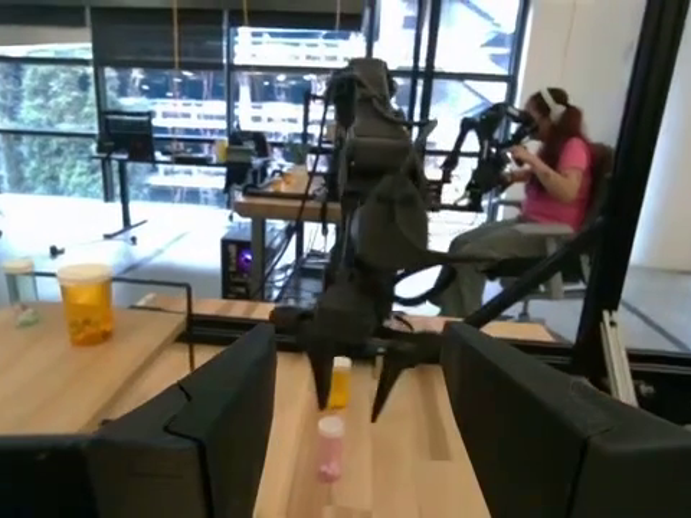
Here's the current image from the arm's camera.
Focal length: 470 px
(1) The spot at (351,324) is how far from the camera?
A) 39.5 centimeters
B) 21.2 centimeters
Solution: A
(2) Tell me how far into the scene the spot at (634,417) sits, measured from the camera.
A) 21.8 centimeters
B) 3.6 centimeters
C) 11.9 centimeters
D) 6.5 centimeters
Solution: D
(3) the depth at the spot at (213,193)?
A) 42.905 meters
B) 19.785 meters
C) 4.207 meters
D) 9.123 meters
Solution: C
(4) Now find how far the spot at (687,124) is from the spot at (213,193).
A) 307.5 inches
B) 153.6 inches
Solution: B
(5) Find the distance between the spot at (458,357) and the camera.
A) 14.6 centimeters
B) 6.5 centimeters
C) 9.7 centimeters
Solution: C
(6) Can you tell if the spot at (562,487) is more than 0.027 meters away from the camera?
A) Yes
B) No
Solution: A
